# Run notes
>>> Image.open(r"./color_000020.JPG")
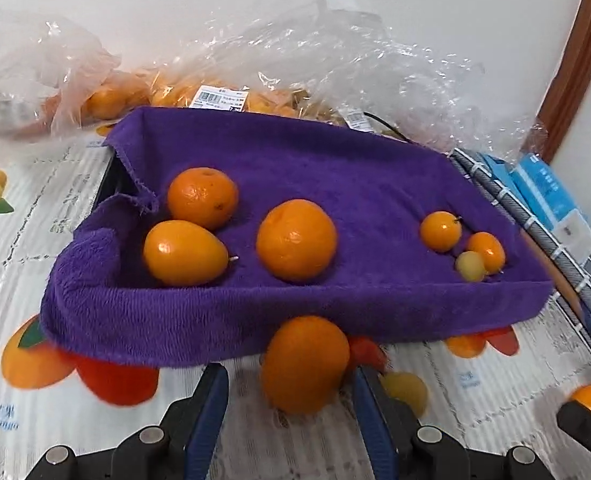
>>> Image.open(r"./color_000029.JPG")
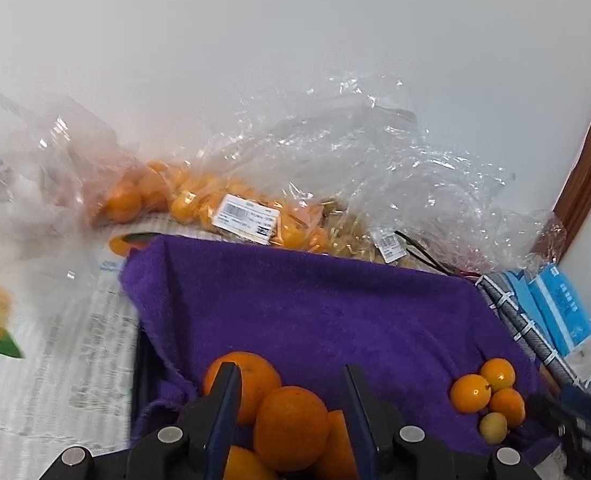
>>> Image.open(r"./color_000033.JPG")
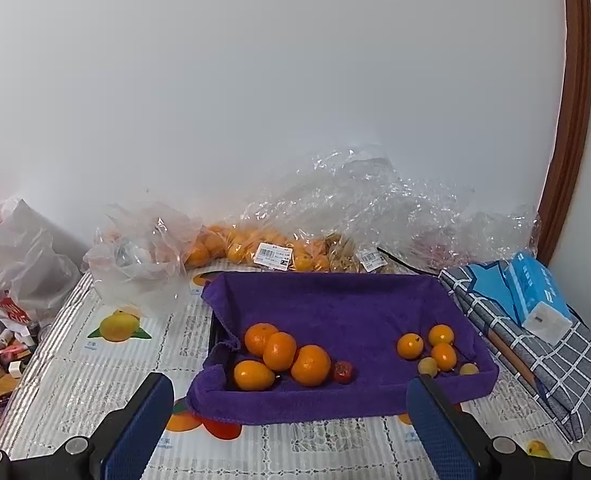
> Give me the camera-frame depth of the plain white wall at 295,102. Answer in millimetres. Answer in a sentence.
The plain white wall at 295,102 sits about 535 millimeters away.
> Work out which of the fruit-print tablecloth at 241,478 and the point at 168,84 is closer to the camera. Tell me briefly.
The fruit-print tablecloth at 241,478, it seems.
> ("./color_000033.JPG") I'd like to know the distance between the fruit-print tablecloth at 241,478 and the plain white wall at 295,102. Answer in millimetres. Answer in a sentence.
My estimate is 539 millimeters.
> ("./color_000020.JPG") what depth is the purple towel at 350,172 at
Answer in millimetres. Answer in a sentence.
I'd say 310 millimeters.
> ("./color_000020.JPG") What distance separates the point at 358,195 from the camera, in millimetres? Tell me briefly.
Approximately 279 millimeters.
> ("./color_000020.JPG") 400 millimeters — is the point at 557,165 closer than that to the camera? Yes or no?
No.
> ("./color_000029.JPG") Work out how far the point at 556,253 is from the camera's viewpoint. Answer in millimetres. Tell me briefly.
Depth: 454 millimeters.
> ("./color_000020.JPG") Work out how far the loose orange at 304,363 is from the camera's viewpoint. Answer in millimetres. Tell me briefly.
Looks like 113 millimeters.
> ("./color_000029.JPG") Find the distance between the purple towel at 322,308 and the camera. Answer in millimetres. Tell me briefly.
272 millimeters or so.
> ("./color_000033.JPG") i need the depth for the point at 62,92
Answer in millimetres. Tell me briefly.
465 millimeters or so.
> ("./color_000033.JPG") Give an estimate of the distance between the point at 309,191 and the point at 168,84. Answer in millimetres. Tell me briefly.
Around 318 millimeters, point to point.
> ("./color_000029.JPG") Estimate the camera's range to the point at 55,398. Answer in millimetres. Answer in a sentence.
The depth is 133 millimeters.
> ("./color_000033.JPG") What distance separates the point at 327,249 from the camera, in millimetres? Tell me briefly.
554 millimeters.
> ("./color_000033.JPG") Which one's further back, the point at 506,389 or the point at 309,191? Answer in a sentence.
The point at 309,191 sits farther back.
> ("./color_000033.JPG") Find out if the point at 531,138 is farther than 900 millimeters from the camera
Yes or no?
No.
